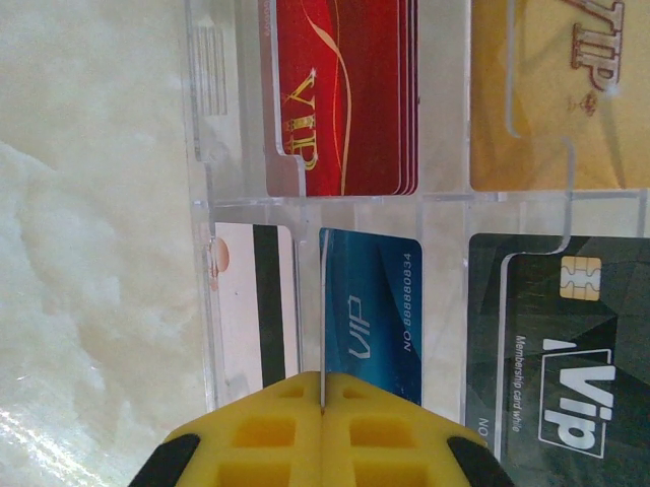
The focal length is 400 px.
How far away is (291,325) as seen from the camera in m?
0.129

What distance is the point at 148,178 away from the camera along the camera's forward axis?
15.0 centimetres

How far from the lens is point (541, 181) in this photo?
0.336ft

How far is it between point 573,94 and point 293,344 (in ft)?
0.343

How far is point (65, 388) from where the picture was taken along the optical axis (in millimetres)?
150

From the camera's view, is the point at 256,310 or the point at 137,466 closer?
the point at 256,310

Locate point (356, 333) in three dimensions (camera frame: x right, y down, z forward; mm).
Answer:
(12, 27, 124)

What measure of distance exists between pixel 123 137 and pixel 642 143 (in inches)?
6.20

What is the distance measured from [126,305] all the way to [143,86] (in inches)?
3.26

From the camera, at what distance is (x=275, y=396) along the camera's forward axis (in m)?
0.077

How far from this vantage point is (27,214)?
0.459 feet

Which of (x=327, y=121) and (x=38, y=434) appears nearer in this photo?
(x=327, y=121)

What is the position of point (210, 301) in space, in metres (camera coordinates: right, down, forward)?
(-0.044, 0.022, 0.163)

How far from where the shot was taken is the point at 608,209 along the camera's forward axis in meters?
0.098

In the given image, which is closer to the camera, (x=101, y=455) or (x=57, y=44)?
(x=57, y=44)

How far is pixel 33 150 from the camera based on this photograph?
138 millimetres

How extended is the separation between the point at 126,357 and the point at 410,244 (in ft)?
0.393

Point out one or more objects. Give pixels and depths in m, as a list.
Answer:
- blue card [371, 316]: 0.119 m
